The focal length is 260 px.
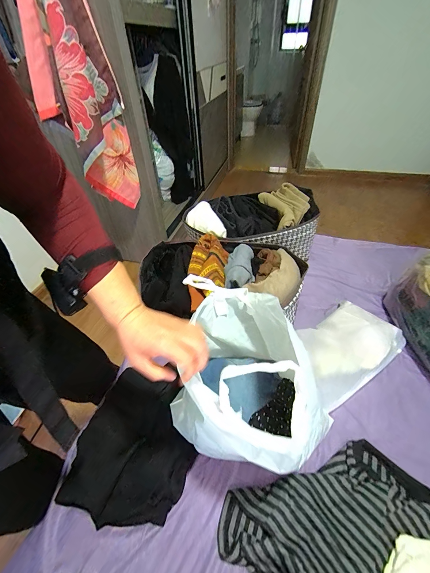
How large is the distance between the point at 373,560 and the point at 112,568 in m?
0.441

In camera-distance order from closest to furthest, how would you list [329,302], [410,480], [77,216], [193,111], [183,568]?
[77,216], [183,568], [410,480], [329,302], [193,111]

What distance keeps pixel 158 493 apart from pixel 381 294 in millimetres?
881

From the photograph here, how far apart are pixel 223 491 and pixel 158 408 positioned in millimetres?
208

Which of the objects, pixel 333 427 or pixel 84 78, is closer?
pixel 333 427

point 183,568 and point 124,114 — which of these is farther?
point 124,114

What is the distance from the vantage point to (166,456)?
539 millimetres

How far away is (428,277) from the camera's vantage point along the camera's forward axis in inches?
26.69

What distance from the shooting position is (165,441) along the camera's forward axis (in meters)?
0.555

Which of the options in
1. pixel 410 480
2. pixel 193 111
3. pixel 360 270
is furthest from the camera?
pixel 193 111

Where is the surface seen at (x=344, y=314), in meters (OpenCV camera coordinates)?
(0.379, 0.082, 0.746)

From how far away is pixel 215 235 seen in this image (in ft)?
2.769

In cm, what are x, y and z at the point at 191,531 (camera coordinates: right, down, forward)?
(-4.2, 44.9, 48.3)

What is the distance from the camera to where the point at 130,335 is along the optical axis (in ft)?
1.139

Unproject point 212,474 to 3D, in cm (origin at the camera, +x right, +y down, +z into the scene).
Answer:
(-0.5, 38.8, 54.1)

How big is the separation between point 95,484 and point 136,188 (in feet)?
3.883

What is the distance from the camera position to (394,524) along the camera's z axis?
469mm

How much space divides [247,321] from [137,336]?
0.327m

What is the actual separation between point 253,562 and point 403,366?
22.54 inches

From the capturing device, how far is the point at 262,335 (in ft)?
2.057

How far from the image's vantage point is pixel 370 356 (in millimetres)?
651

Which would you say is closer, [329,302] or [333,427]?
[333,427]

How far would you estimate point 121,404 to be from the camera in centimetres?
58.5
